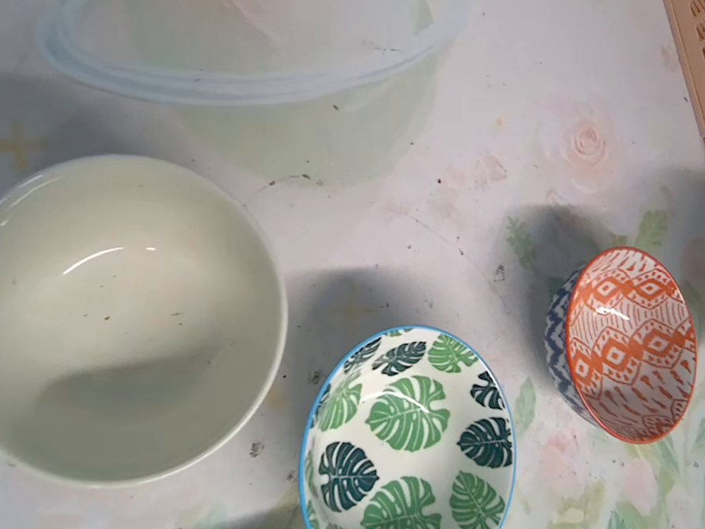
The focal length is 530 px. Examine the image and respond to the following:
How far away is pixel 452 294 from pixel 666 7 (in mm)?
362

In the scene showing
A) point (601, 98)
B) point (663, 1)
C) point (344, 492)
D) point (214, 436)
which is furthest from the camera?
point (663, 1)

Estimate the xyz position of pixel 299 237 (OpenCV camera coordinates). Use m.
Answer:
(-0.030, -0.014, 0.315)

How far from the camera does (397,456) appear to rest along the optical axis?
1.020 feet

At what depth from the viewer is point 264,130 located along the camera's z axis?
316 millimetres

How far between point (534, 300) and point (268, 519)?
218mm

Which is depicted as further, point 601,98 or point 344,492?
point 601,98

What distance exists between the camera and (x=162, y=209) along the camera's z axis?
23.7 centimetres

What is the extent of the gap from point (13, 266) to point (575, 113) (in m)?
0.383

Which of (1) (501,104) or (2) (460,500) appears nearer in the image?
(2) (460,500)

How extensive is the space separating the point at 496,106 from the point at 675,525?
1.088ft

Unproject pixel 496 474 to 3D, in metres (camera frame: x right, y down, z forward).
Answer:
(0.080, 0.107, 0.288)

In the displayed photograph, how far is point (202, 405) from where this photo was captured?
0.817 feet

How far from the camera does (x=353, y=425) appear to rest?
30.3 centimetres

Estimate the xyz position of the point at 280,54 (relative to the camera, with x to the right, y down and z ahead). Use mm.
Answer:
(-42, -118, 325)

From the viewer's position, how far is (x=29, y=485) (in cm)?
25.7

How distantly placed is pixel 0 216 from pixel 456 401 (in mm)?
231

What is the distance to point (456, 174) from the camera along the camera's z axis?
36.3cm

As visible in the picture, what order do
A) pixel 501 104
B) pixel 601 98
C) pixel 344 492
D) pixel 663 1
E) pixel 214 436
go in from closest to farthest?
pixel 214 436 < pixel 344 492 < pixel 501 104 < pixel 601 98 < pixel 663 1

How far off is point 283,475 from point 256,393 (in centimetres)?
9.6

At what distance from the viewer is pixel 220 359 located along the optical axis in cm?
25.4

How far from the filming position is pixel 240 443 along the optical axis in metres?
0.291
